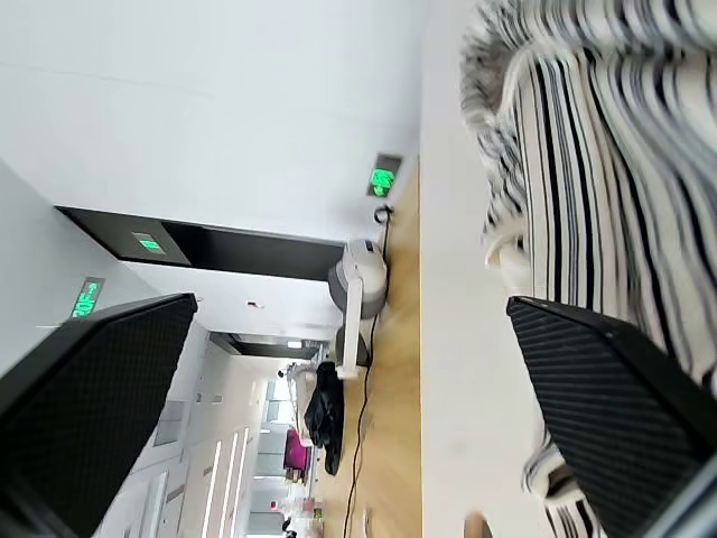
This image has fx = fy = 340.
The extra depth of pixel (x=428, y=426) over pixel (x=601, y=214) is 19.6 centimeters.
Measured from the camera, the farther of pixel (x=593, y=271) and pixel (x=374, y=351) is pixel (x=374, y=351).
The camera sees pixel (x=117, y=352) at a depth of 6.5 centimeters.
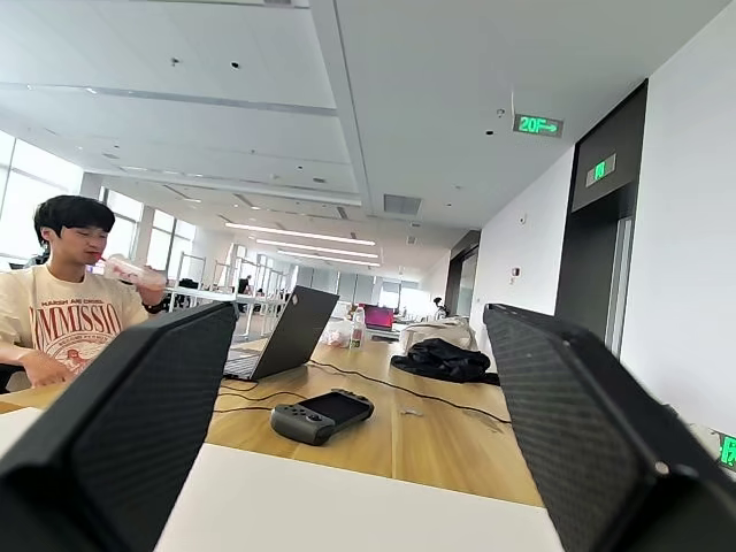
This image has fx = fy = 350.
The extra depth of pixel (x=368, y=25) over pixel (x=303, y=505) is 163.2 centimeters.
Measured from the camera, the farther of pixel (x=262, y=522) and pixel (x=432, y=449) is pixel (x=432, y=449).
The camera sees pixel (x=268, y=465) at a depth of 41.2 centimeters.
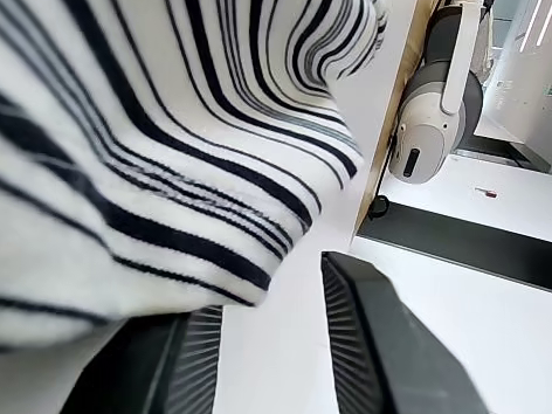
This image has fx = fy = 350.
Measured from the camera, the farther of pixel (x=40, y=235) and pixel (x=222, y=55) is pixel (x=222, y=55).
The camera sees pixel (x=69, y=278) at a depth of 6.3 centimeters.
